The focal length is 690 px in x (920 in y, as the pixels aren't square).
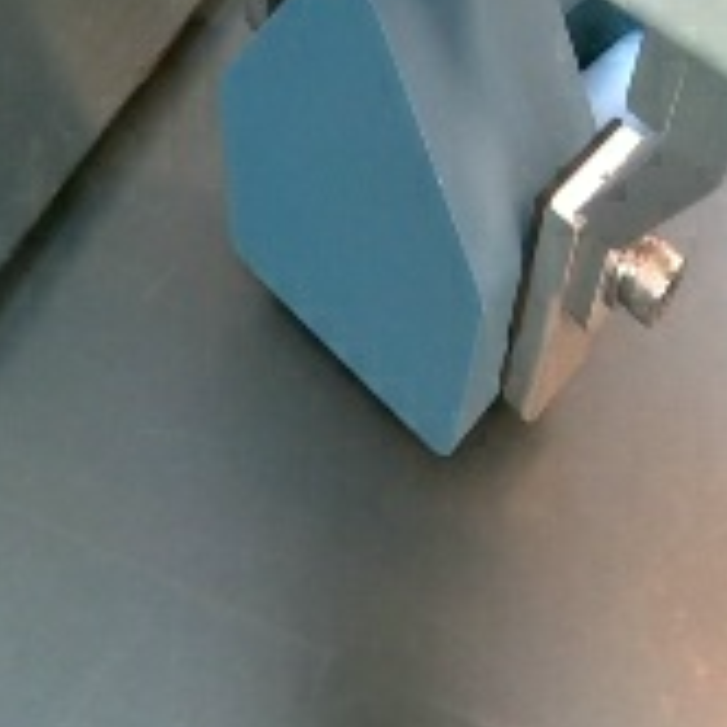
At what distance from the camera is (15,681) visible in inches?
4.53

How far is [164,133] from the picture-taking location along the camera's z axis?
186 mm

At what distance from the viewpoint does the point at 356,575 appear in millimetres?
127

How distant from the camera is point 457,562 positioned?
12.9 centimetres

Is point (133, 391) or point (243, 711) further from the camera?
point (133, 391)

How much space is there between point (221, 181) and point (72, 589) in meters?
0.086

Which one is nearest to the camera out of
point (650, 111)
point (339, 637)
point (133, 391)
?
point (650, 111)

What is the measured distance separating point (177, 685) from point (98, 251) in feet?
0.276

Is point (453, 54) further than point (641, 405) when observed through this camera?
No

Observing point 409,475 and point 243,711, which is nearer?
point 243,711

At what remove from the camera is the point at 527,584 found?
5.00 inches

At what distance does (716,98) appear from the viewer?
0.090m

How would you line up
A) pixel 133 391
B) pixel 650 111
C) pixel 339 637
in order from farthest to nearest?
pixel 133 391
pixel 339 637
pixel 650 111

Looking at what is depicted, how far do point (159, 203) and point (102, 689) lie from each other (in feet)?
0.302

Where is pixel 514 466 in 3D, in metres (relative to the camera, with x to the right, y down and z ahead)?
(0.031, 0.016, 0.139)

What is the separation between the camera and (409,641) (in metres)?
0.121

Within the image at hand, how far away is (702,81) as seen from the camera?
9.0 centimetres

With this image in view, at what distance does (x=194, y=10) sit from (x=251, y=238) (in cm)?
8.4

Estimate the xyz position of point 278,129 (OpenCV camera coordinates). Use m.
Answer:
(-0.016, -0.033, 0.131)

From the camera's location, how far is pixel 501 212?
11.6cm

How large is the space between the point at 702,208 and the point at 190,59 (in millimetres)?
146

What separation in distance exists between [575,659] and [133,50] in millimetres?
155

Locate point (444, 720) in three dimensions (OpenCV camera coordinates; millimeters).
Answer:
(14, 45, 115)
